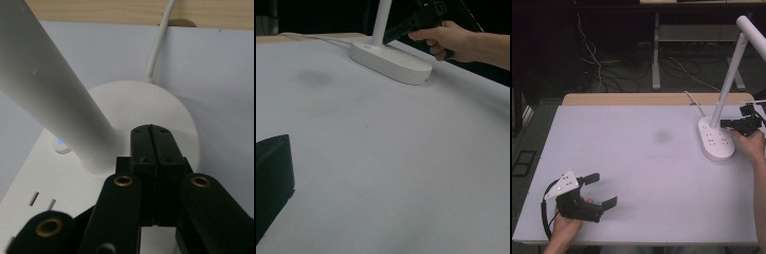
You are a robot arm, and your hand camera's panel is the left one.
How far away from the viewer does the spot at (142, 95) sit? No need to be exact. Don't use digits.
One hundred forty-one millimetres
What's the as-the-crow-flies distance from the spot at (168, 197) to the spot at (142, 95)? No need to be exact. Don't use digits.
Eighty millimetres
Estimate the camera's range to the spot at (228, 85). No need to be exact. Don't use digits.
One hundred fifty-eight millimetres
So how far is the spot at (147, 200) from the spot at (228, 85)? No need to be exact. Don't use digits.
One hundred seventeen millimetres
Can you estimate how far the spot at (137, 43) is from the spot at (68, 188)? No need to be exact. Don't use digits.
One hundred forty-four millimetres
